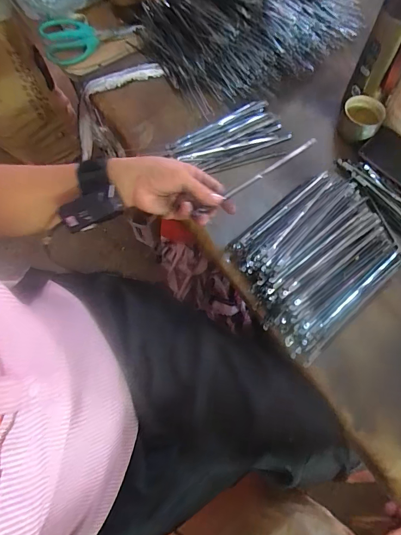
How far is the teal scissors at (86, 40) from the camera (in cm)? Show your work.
Opposite edges: (44, 46), (137, 27)
Real size parallel to the image plane ~ 17.0 cm
Size in pixels = sqrt((137 - 44)**2 + (46 - 27)**2) = 95 px
Focal length ~ 350 px
Distance = focal length * real size / size in pixels = 350 * 17.0 / 95 = 62.6 cm
